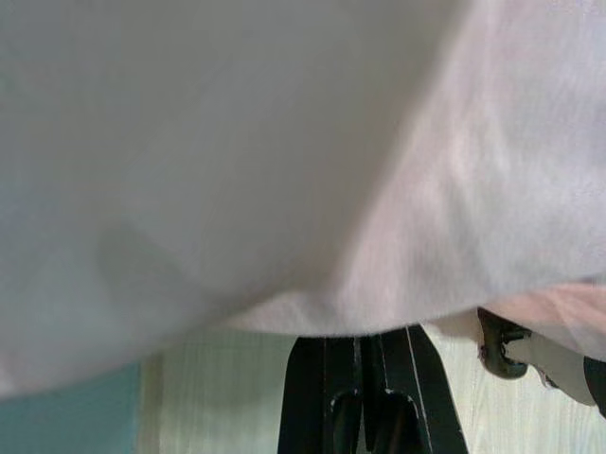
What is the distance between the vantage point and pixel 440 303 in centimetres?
6.4

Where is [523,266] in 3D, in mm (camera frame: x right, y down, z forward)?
(36, 7, 63)

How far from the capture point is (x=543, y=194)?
0.201 ft

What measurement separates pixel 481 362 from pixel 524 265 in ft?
2.070

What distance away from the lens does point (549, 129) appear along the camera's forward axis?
0.199ft

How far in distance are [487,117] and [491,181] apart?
10 millimetres

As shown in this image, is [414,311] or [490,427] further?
[490,427]

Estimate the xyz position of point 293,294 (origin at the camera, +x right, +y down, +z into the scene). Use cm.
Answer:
(-0.3, 1.2, 6.6)

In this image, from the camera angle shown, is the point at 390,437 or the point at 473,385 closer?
the point at 390,437

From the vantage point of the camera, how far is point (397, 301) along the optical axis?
0.210ft

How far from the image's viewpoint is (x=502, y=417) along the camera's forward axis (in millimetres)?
601

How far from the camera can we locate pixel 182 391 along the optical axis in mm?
623

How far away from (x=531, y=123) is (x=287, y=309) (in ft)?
0.165

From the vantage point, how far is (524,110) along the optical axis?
0.200 feet

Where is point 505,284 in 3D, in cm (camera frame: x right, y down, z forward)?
(3.3, 1.0, 6.3)

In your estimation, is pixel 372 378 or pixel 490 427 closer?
pixel 372 378

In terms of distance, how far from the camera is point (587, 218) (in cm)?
6.1

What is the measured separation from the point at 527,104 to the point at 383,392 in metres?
0.053

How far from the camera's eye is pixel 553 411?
1.969 feet

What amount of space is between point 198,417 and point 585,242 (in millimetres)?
675

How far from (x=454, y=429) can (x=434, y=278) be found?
0.083 feet
